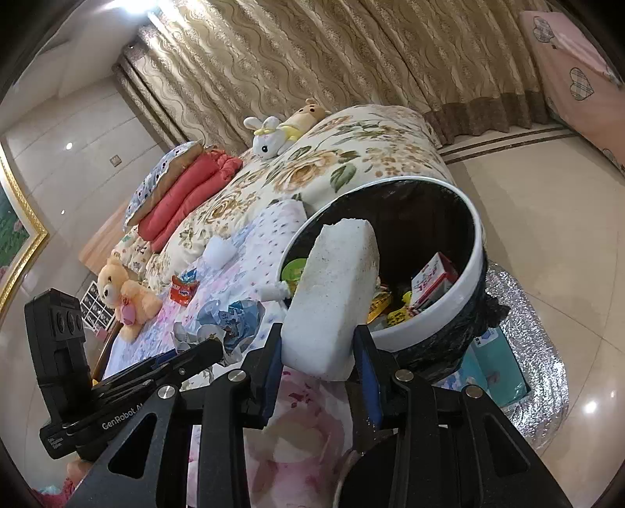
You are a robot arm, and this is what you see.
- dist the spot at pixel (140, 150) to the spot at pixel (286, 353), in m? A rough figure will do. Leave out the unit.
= 2.22
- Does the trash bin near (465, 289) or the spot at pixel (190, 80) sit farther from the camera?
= spot at pixel (190, 80)
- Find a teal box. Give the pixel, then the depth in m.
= (496, 364), 0.26 meters
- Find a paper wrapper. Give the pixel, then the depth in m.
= (231, 317), 0.17 meters
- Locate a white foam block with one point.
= (332, 293)
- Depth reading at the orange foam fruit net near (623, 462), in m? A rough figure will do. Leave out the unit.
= not in frame
